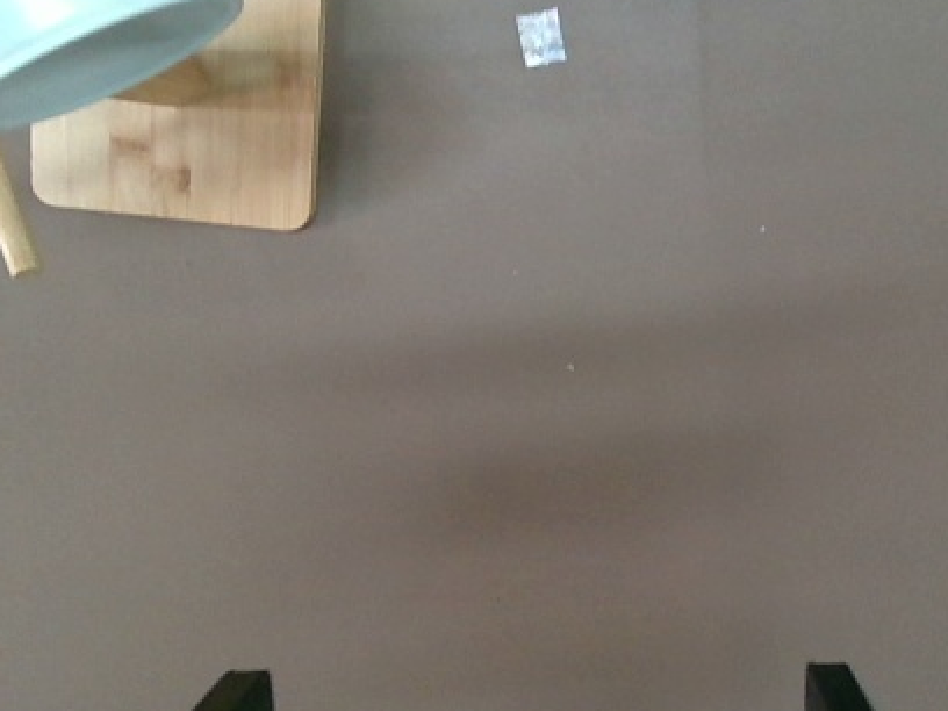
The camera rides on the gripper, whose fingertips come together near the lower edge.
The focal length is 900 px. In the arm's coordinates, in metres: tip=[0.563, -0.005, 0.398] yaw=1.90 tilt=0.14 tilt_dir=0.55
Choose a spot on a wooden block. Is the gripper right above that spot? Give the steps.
Wooden block: at (226, 156)
Where the gripper would land: (565, 305)
Offset right in the image: about -0.195 m
Offset up in the image: about 0.093 m
Image right, in the arm's axes = (cos(yaw), sin(yaw)) = (cos(1.90), sin(1.90)) = (-0.323, 0.946)
Image up, in the arm's axes = (-sin(yaw), cos(yaw)) = (-0.946, -0.323)
Move = offset right * image right + offset up * image up = -0.195 * (-0.323, 0.946) + 0.093 * (-0.946, -0.323) = (-0.025, -0.215) m
New position = tip + move = (0.563, -0.005) + (-0.025, -0.215) = (0.538, -0.220) m
Distance to move = sqrt((-0.025)^2 + (-0.215)^2) = 0.216 m
Lined up (within 0.02 m)? 0.216 >= 0.02, so no
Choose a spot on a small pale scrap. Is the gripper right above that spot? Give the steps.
Small pale scrap: at (540, 33)
Where the gripper would land: (565, 305)
Offset right in the image: about -0.011 m
Offset up in the image: about 0.160 m
Image right, in the arm's axes = (cos(yaw), sin(yaw)) = (cos(1.90), sin(1.90)) = (-0.323, 0.946)
Image up, in the arm's axes = (-sin(yaw), cos(yaw)) = (-0.946, -0.323)
Move = offset right * image right + offset up * image up = -0.011 * (-0.323, 0.946) + 0.160 * (-0.946, -0.323) = (-0.148, -0.062) m
New position = tip + move = (0.563, -0.005) + (-0.148, -0.062) = (0.415, -0.067) m
Distance to move = sqrt((-0.148)^2 + (-0.062)^2) = 0.160 m
Lined up (within 0.02 m)? 0.160 >= 0.02, so no
